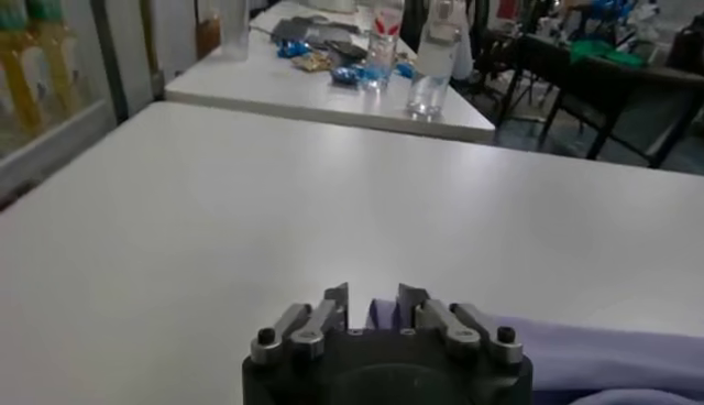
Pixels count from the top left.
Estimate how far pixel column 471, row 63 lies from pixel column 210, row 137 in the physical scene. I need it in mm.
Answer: approx. 2074 mm
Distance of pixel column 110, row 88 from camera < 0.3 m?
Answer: no
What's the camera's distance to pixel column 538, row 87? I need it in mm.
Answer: approx. 4053 mm
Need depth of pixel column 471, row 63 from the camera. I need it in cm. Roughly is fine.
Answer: approx. 217 cm
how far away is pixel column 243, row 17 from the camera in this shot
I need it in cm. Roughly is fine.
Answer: approx. 79 cm
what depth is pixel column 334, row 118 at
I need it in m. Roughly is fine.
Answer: approx. 0.63 m
